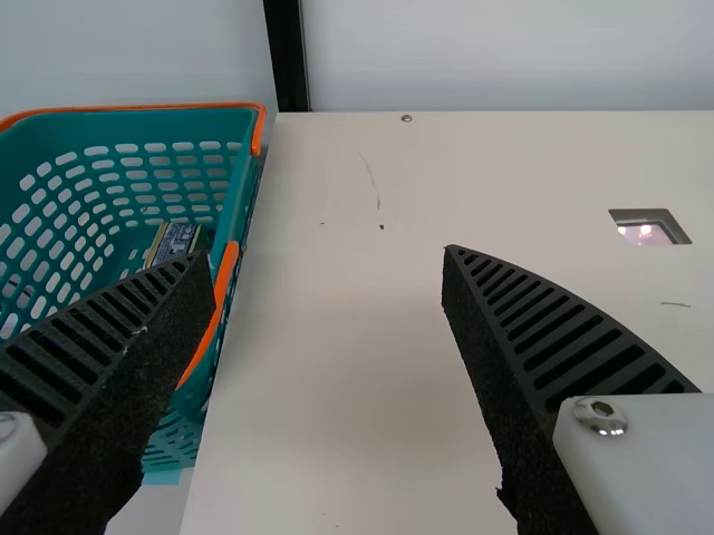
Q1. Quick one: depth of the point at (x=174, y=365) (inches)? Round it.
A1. about 4 inches

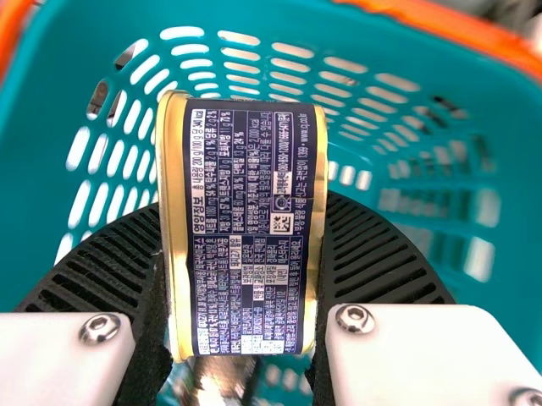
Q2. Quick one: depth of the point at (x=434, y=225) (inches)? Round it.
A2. about 9 inches

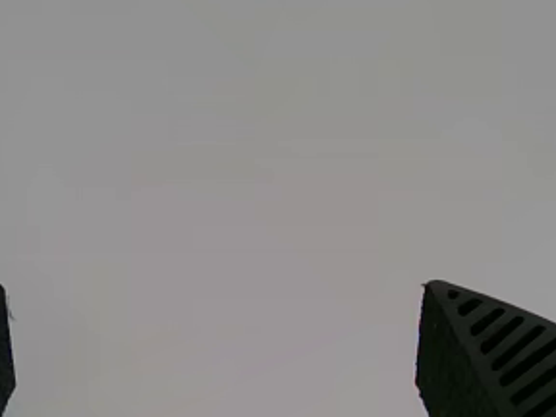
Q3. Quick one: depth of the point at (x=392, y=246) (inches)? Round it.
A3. about 22 inches

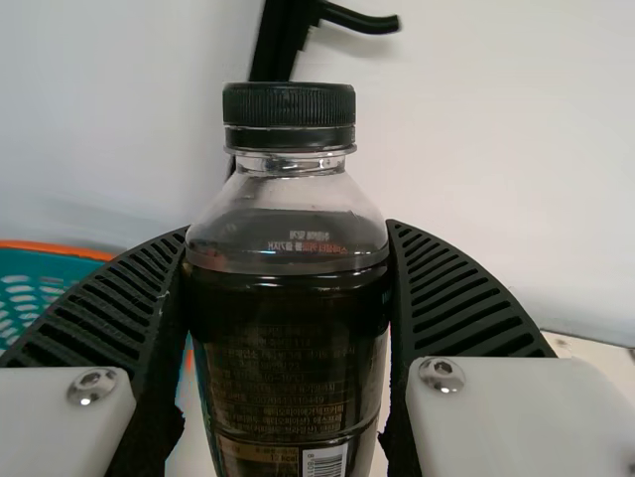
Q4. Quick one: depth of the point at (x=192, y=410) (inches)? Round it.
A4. about 17 inches

